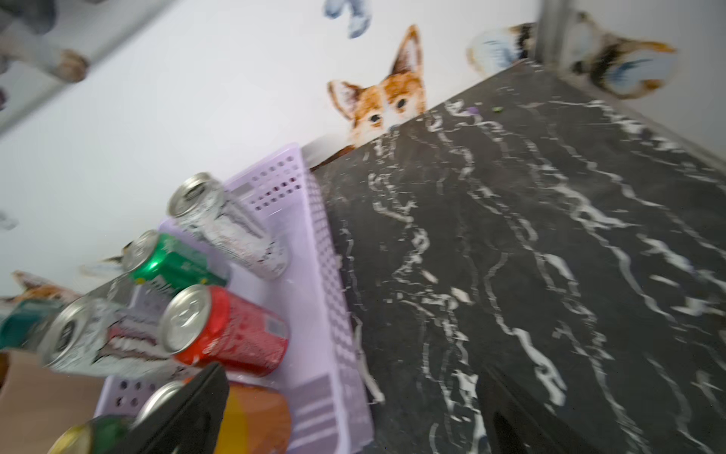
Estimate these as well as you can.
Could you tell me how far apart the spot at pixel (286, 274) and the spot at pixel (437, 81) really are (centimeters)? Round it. around 36 centimeters
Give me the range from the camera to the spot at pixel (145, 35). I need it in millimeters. around 303 millimeters
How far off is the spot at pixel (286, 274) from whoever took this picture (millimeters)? around 351 millimeters
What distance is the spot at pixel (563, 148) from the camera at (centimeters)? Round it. around 28 centimeters
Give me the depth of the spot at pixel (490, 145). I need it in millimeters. around 324 millimeters
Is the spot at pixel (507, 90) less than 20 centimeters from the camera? no
